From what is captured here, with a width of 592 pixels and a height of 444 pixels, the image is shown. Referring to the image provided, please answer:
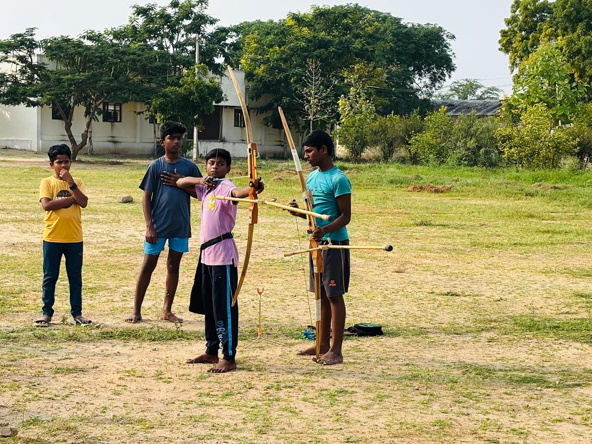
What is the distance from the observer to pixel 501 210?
19.1 metres

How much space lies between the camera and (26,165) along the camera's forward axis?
3256cm

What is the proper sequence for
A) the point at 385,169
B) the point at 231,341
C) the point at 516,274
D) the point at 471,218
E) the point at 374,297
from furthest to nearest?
the point at 385,169, the point at 471,218, the point at 516,274, the point at 374,297, the point at 231,341

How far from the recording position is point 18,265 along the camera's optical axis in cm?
1042

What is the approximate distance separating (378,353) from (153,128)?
145 feet

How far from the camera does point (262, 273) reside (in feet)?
34.3

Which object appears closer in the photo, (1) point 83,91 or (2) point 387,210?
(2) point 387,210

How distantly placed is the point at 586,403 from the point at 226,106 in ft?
151

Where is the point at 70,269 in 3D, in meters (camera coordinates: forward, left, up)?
(7.31, 2.08, -0.44)

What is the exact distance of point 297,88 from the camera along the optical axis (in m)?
48.3

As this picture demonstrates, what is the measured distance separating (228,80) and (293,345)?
43900mm

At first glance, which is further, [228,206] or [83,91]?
[83,91]

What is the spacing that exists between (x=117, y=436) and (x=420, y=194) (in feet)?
65.9

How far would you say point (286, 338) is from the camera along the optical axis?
7031mm

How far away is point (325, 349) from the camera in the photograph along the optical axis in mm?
6328

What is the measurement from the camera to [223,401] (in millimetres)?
5164

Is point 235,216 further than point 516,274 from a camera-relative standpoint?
No

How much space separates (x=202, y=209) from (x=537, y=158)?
1088 inches

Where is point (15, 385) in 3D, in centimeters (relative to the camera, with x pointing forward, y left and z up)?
(538, 190, -111)

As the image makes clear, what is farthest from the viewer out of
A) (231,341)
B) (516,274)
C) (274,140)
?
(274,140)

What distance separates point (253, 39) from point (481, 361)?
160 ft

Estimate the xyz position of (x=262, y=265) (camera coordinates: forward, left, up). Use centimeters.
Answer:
(1112, 48, -60)

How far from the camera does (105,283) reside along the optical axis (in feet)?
31.0
